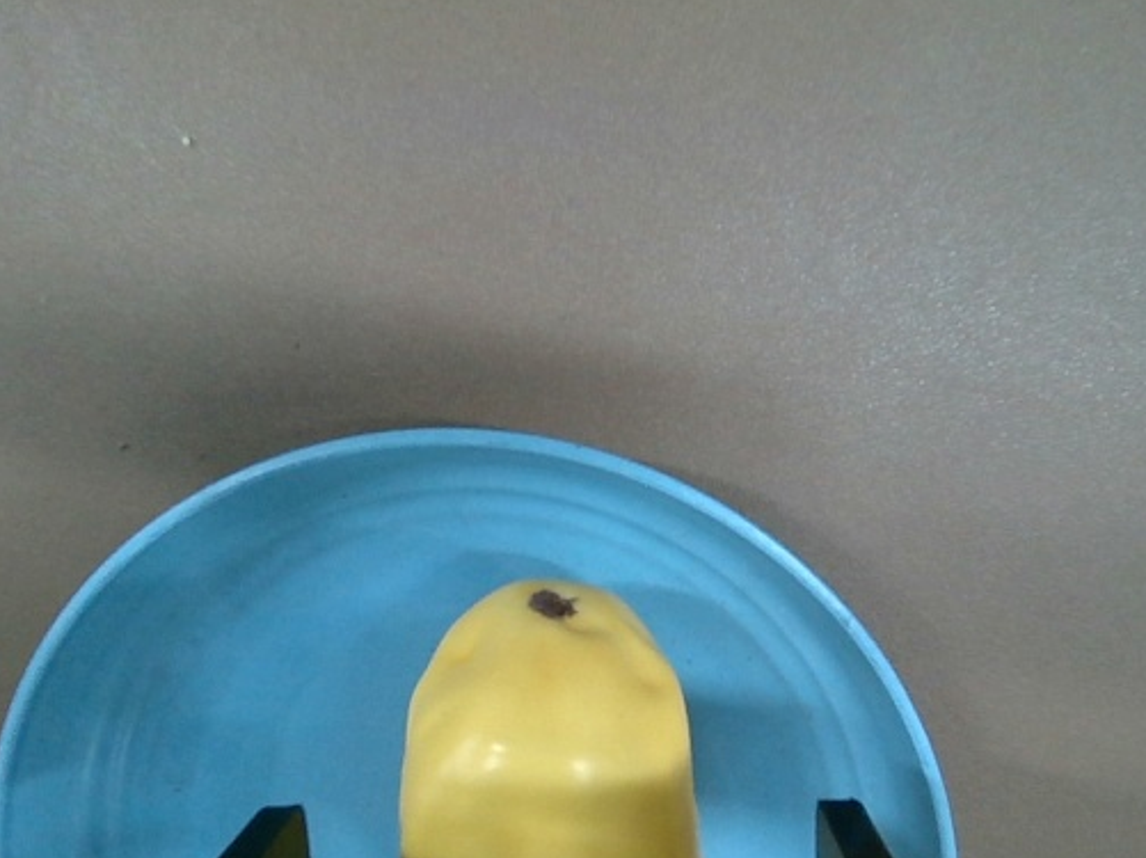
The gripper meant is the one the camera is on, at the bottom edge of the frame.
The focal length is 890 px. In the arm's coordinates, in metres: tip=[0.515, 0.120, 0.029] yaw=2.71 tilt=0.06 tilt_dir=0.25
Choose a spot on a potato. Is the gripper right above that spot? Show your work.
Potato: at (550, 820)
Spot straight below the gripper: (567, 847)
Gap right in the picture: about 0.002 m
Gap up in the picture: about 0.023 m
Picture right, in the arm's axes = (cos(yaw), sin(yaw)) = (cos(2.71), sin(2.71)) = (-0.908, 0.418)
Picture up, in the arm's axes = (-sin(yaw), cos(yaw)) = (-0.418, -0.908)
Move = gap right * picture right + gap up * picture up = 0.002 * (-0.908, 0.418) + 0.023 * (-0.418, -0.908) = (-0.011, -0.020) m
Target = tip + move = (0.515, 0.120) + (-0.011, -0.020) = (0.504, 0.100) m
Length of the move = sqrt((-0.011)^2 + (-0.020)^2) = 0.023 m
Lined up (within 0.02 m)? 0.023 >= 0.02, so no
